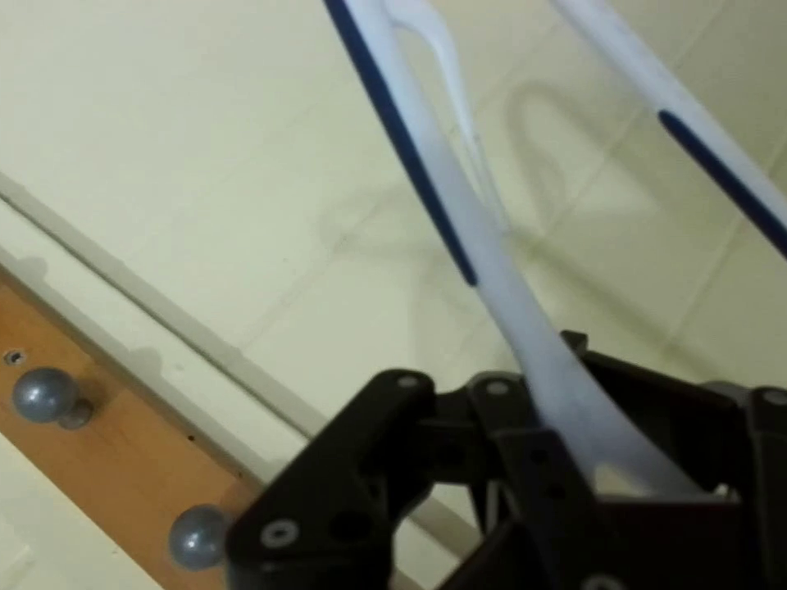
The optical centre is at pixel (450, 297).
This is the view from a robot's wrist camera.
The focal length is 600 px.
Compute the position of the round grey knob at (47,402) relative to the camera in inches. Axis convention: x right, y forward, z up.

(-5.6, 8.3, -1.4)

